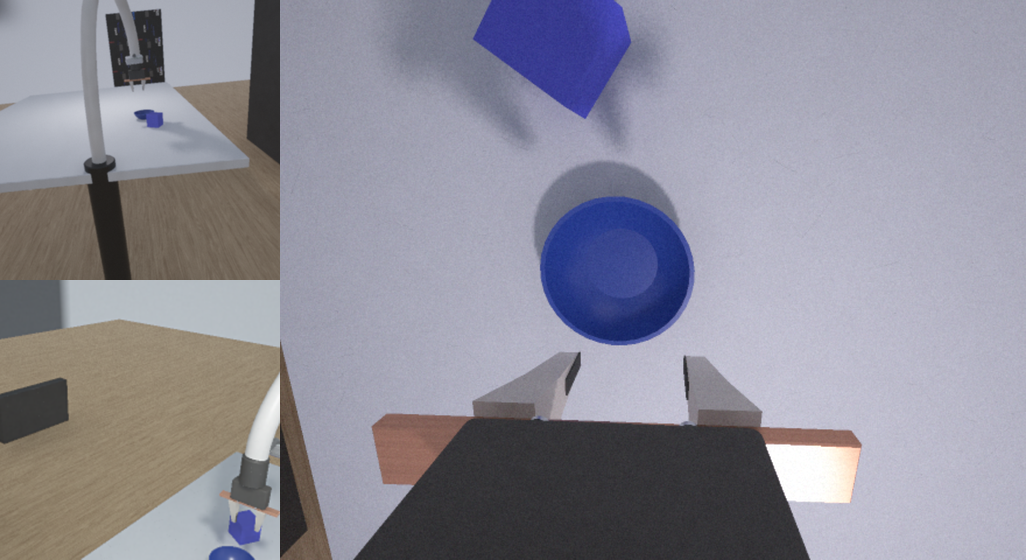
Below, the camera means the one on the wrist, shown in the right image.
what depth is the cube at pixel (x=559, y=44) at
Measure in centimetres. 17.4
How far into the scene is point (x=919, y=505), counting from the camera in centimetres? 31.1
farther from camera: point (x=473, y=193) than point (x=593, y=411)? No.
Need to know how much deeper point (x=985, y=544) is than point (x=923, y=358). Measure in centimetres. 4.9
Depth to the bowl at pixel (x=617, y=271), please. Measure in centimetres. 25.4
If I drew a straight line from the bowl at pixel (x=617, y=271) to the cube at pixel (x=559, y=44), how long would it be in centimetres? 13.3
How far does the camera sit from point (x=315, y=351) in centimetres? 28.4
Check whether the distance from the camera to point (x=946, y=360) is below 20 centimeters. No.
